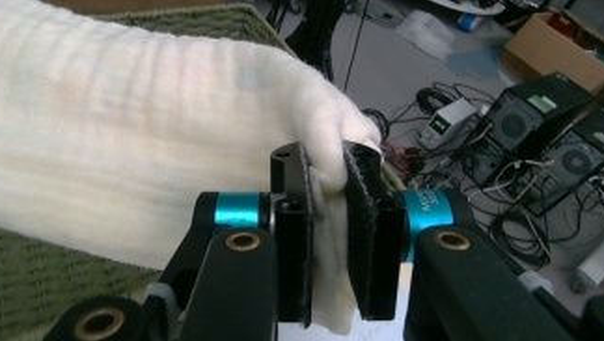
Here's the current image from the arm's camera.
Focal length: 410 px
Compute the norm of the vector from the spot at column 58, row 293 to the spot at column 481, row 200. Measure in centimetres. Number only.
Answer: 150.4
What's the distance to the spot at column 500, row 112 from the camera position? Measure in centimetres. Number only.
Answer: 143.7
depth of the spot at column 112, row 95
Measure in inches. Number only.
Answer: 5.2
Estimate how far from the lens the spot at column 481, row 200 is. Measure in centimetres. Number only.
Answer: 153.3
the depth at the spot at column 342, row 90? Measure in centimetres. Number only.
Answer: 177.6
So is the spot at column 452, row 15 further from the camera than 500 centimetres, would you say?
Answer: no
